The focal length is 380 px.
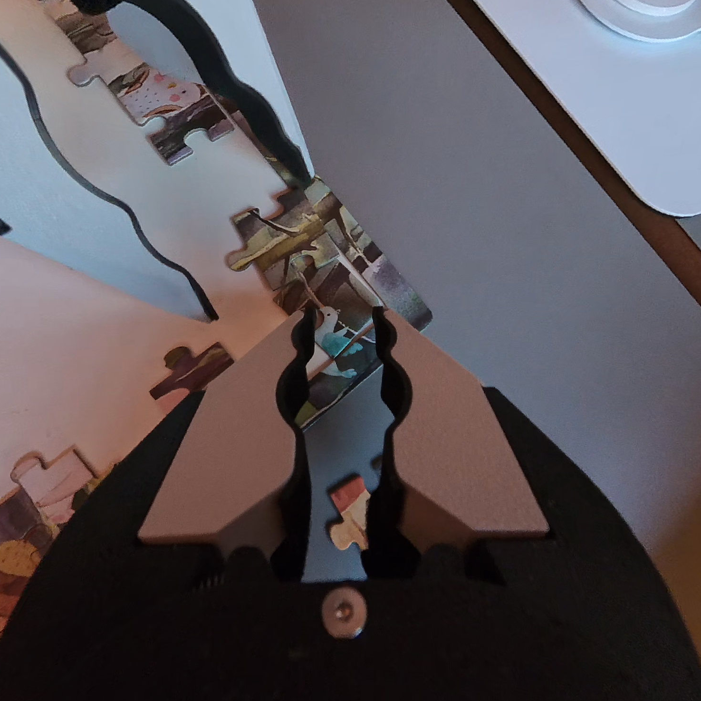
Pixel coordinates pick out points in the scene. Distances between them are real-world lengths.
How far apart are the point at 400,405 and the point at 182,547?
0.198ft

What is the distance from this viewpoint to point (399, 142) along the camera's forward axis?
0.169 metres

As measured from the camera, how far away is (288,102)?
0.129 metres

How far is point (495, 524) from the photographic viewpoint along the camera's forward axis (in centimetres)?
6.5

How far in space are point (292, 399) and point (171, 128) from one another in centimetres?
13.1

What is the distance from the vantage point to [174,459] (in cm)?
7.7

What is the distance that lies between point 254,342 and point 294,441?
7.9cm

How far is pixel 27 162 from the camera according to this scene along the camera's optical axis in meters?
0.086

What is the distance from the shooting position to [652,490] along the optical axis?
0.164m

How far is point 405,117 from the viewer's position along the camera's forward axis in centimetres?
17.0

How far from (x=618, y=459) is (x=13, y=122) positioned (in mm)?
225

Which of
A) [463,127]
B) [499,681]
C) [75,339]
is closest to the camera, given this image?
[499,681]

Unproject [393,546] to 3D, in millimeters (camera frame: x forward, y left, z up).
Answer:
(148, -16, -75)

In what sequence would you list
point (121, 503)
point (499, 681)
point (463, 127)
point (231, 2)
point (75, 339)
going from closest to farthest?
point (499, 681) → point (121, 503) → point (231, 2) → point (75, 339) → point (463, 127)

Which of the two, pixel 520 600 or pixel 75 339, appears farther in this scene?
pixel 75 339

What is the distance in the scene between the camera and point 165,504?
0.068 metres

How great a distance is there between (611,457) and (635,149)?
0.470 ft

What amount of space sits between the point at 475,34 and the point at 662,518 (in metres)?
0.236

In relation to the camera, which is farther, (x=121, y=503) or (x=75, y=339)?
(x=75, y=339)

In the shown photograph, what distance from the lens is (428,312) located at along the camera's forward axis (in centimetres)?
16.1

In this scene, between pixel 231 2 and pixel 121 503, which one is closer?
pixel 121 503

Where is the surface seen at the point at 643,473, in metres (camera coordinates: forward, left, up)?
(0.164, -0.125, -0.052)

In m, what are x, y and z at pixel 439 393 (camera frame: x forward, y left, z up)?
(0.094, -0.022, -0.010)
